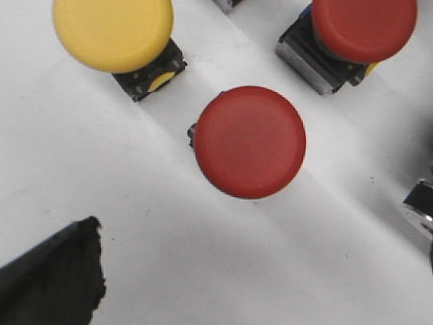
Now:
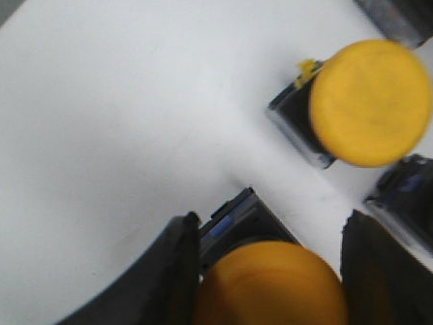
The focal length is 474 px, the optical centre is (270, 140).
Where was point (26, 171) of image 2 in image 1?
out of view
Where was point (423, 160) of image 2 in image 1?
hidden
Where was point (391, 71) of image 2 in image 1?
out of view
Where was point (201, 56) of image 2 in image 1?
out of view
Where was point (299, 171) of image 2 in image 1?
[213, 18]
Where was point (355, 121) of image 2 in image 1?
out of view
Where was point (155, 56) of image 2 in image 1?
out of view
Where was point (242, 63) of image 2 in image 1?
out of view
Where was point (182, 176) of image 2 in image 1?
hidden
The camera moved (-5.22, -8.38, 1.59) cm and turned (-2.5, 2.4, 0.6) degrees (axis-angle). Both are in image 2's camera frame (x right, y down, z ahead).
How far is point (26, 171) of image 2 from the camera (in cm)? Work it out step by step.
Match in image 1: out of view, so can't triangulate
Depth by eye ≈ 19.4 cm
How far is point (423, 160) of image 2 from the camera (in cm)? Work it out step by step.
Match in image 1: hidden, so can't triangulate
Depth by eye ≈ 20.2 cm
